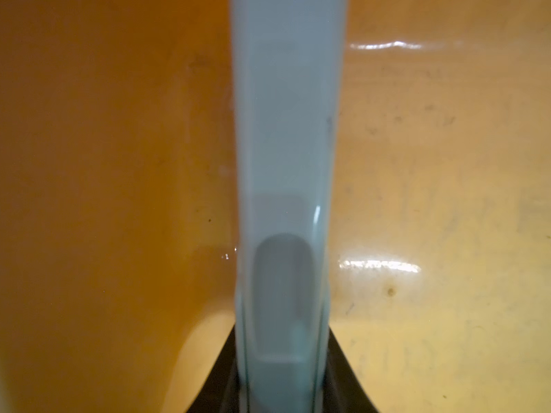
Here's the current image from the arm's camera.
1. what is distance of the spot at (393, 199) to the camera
roughly 0.102 meters
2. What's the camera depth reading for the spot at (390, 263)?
roughly 0.110 meters
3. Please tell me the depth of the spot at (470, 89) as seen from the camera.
roughly 0.090 meters
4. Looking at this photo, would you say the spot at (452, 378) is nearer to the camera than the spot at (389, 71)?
no
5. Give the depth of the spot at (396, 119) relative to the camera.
roughly 0.094 meters
